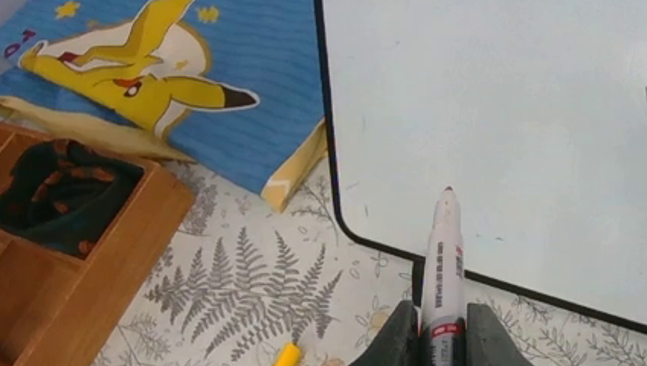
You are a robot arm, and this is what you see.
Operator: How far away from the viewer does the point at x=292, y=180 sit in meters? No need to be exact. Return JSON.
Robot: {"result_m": 0.50}
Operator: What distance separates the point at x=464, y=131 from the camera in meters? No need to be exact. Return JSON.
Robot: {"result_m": 0.35}
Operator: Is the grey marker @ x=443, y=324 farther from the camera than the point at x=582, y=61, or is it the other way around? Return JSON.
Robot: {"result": "point at x=582, y=61"}
